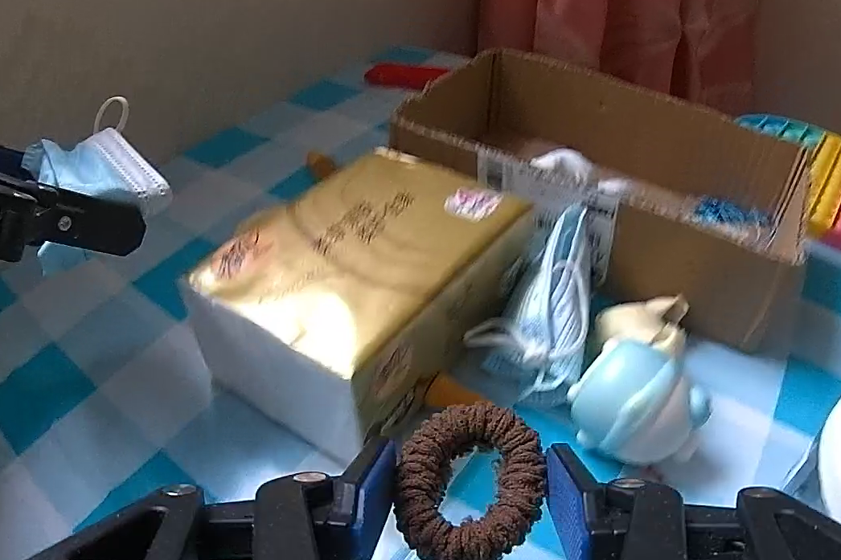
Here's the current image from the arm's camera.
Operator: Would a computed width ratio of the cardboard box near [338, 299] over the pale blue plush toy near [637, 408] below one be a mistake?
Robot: yes
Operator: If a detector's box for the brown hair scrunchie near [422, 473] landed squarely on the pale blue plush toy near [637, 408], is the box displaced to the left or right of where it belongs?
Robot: right
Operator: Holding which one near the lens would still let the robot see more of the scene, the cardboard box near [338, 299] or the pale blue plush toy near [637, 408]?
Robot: the pale blue plush toy
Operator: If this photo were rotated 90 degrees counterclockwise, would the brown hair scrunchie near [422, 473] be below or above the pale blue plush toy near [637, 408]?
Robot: below
